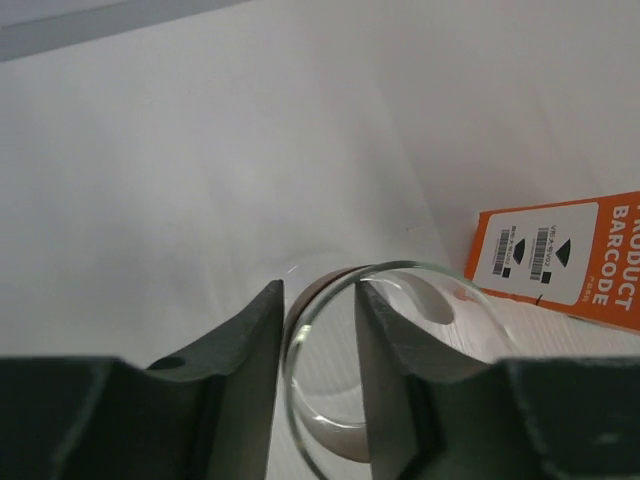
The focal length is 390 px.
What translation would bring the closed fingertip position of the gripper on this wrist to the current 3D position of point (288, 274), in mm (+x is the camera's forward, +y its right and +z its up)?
(90, -20, -1)

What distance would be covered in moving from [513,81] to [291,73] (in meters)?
0.16

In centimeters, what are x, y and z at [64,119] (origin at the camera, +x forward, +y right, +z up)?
(22.5, -15.1, 7.2)

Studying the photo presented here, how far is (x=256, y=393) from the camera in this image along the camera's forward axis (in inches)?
3.73

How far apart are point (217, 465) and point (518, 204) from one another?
0.26 metres

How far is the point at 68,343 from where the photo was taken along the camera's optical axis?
8.49 inches

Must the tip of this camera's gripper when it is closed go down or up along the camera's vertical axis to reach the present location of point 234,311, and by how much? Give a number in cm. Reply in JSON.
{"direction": "down", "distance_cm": 2.3}

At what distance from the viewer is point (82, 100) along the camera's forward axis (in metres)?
0.23

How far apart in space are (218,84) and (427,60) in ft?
0.47

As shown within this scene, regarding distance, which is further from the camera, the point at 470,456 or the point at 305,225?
the point at 305,225

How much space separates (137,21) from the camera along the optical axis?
0.24m

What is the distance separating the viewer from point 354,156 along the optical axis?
0.25m

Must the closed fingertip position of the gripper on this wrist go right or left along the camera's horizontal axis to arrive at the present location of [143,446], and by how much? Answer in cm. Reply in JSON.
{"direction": "left", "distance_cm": 1.8}

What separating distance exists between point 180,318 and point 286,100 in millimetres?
149

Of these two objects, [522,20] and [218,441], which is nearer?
[218,441]

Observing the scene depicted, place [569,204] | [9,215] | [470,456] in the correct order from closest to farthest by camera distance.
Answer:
1. [470,456]
2. [569,204]
3. [9,215]

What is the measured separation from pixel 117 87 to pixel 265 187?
0.347ft

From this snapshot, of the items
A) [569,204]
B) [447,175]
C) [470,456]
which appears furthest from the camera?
[447,175]

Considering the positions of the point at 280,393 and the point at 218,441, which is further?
the point at 280,393

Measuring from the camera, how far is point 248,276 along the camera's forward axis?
9.26 inches

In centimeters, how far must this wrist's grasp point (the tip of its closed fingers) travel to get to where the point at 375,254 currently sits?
10.6

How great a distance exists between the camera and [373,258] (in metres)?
0.25

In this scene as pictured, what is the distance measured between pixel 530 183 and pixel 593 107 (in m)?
0.08

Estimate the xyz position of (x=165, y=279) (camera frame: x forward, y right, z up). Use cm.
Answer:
(22.7, -9.2, -2.1)

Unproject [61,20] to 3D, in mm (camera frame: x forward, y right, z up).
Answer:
(234, -159, 135)

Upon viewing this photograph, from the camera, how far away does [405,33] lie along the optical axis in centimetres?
26.6

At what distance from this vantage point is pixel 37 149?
0.22 metres
